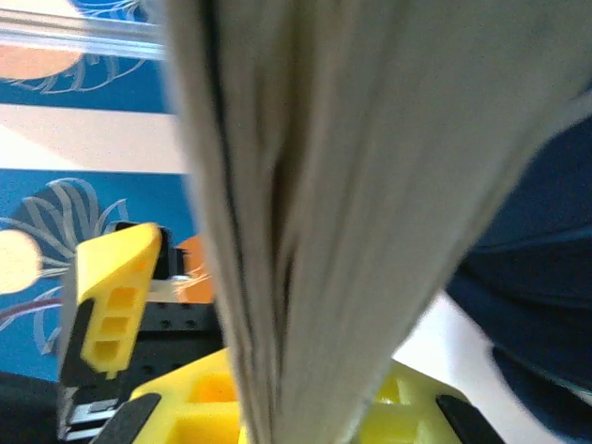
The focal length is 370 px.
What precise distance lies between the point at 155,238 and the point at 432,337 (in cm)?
33.0

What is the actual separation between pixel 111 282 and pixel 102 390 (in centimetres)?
5.0

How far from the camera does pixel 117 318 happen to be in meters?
0.153

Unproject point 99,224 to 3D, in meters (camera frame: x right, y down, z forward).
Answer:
(-0.335, 0.005, 0.623)

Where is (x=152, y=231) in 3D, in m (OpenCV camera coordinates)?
(-0.061, 0.004, 0.155)

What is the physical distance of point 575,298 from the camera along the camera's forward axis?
18.0 centimetres

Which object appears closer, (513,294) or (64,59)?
(513,294)

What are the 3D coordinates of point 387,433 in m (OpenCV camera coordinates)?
(0.015, 0.035, 0.060)

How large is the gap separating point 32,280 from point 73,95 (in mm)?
319

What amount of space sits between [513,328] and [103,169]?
640 millimetres

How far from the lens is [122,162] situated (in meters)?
0.638

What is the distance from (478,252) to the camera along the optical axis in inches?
9.68

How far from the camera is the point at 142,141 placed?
0.648 meters

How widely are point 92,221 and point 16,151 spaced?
165 mm

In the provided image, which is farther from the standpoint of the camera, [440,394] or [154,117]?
[154,117]

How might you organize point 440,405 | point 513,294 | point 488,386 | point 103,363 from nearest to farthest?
point 440,405, point 103,363, point 513,294, point 488,386

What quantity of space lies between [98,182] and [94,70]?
197mm

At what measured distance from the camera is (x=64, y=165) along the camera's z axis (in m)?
0.616

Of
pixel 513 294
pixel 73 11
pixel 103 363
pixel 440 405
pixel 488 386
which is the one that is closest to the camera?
pixel 440 405

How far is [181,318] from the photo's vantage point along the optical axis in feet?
0.734

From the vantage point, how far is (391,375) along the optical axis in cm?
6.9

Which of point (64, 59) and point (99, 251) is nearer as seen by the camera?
point (99, 251)

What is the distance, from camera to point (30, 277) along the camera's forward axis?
0.592m
